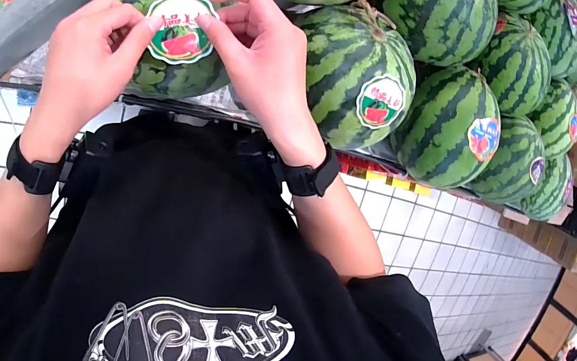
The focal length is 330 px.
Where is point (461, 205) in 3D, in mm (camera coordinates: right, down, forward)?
(1244, 147, 2115)

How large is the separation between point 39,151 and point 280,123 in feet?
0.653

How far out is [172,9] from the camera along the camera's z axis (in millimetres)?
248

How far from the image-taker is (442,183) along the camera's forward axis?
1.700ft

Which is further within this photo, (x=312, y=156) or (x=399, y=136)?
(x=399, y=136)

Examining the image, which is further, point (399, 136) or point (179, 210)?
point (399, 136)

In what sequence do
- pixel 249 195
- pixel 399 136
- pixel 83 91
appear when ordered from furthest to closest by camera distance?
pixel 399 136 > pixel 249 195 > pixel 83 91

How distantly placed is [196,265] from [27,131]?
7.11 inches

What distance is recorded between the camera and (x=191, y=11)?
0.256 metres

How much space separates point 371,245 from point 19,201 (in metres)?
0.364

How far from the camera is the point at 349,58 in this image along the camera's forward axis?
0.349 metres

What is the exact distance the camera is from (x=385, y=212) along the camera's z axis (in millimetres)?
1833

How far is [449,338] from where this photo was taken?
2556mm

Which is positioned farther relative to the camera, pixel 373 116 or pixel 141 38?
pixel 373 116

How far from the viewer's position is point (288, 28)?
0.811ft

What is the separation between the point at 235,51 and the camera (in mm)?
256

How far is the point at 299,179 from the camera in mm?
304

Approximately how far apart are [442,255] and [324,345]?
7.484 feet

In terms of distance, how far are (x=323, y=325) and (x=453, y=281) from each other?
2545 millimetres

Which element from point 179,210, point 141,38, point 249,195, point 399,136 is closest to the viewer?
point 141,38

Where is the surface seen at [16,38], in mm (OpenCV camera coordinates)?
(-329, -197, 289)

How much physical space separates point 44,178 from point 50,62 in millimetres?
99

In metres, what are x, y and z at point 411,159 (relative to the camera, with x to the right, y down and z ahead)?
(0.205, -0.036, 0.517)
